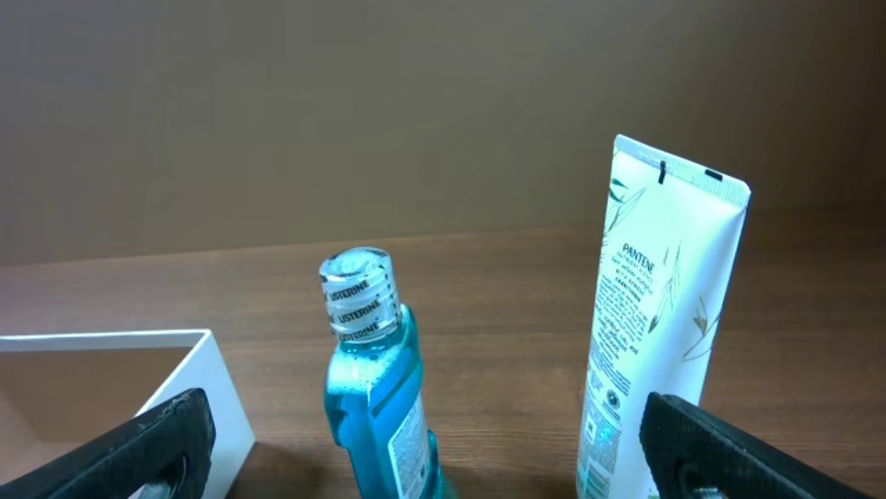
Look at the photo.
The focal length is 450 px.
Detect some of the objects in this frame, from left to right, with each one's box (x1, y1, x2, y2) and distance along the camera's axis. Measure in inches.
1. white box: [0, 330, 255, 499], 12.6 in
2. blue mouthwash bottle: [320, 247, 444, 499], 6.9 in
3. white Pantene tube: [577, 136, 750, 499], 6.1 in

